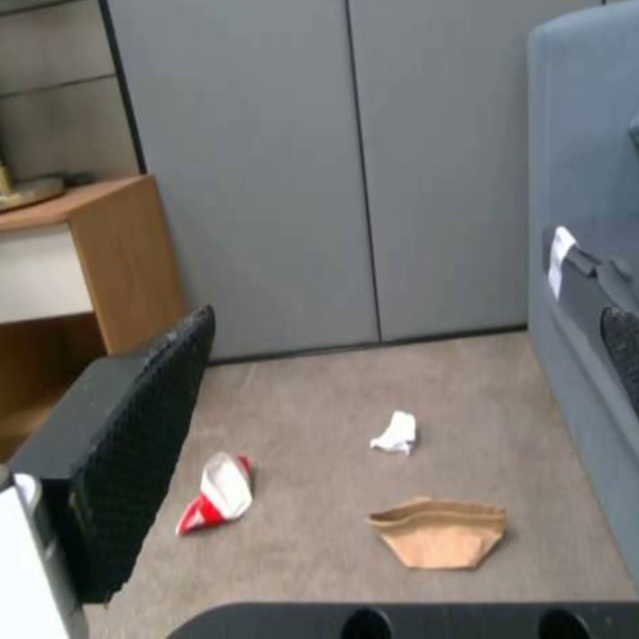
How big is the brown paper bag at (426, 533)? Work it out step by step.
True size ≈ 20.2 cm
Endpoints: (379, 533), (504, 533)
Size in pixels = 504 - 379 = 125 px
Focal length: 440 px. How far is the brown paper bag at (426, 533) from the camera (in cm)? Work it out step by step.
Distance from the camera = focal length × true size / size in pixels = 440 × 20.2 / 125 = 71.1 cm
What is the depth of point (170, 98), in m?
1.083
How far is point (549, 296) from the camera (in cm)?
84.8
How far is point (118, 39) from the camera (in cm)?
103.9
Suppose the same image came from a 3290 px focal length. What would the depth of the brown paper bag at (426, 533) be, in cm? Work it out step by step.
Distance from the camera = focal length × true size / size in pixels = 3290 × 20.2 / 125 = 531.7 cm
